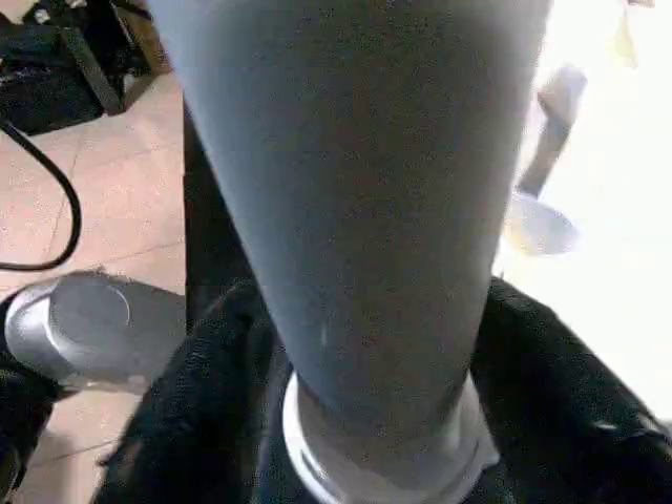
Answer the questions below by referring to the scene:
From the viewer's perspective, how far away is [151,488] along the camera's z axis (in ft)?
0.18

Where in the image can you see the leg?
(368, 210)
